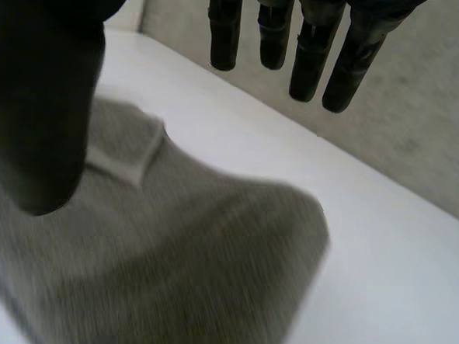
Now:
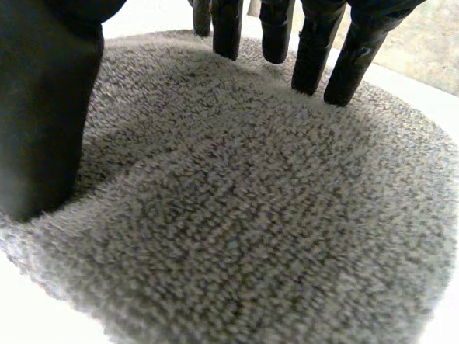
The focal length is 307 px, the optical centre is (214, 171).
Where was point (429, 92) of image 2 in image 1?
[275, 118]
